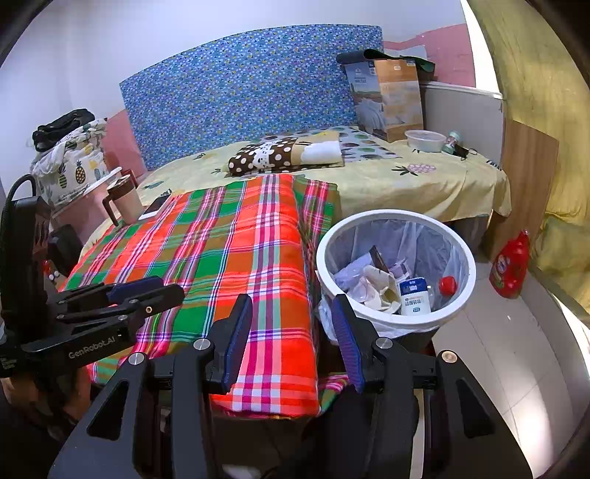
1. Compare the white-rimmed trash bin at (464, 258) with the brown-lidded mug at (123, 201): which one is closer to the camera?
The white-rimmed trash bin
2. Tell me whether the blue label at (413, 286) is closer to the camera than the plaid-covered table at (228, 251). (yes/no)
Yes
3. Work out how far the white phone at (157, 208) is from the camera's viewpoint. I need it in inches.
22.5 inches
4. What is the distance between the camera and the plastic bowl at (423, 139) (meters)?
0.886 meters
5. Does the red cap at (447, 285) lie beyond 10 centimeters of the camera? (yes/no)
Yes
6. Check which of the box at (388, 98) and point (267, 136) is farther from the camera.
Point (267, 136)
